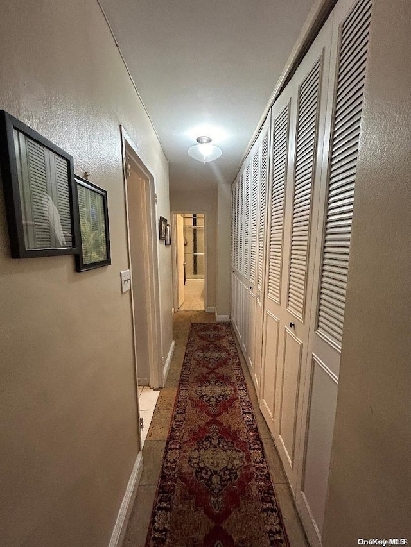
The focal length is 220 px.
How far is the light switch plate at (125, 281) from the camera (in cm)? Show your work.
Opposite edges: (125, 270), (126, 292)
Real span ≈ 12.3 cm
Apparent span = √((126 - 125)² + (292 - 270)²) = 22 px
Depth = focal length · real span / apparent span = 220 · 12.3 / 22 = 123.0 cm
